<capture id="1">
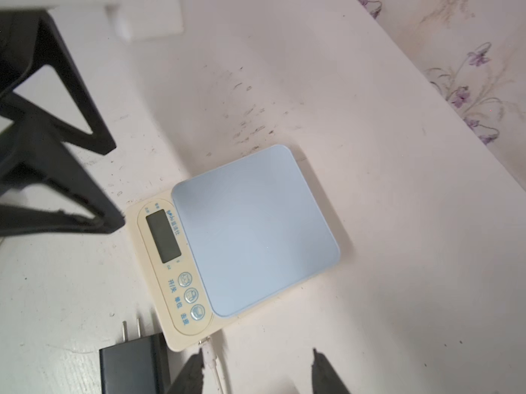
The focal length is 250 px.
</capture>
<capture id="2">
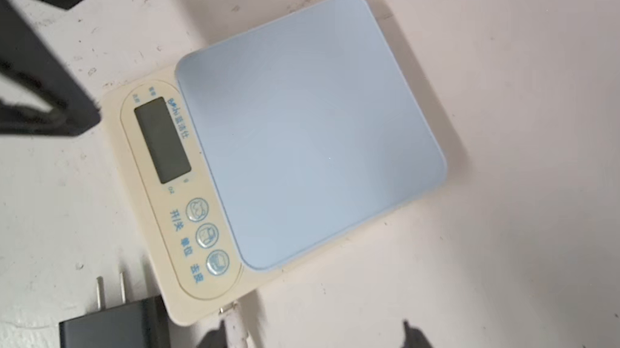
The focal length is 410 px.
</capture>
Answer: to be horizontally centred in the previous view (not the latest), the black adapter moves right.
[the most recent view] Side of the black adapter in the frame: left.
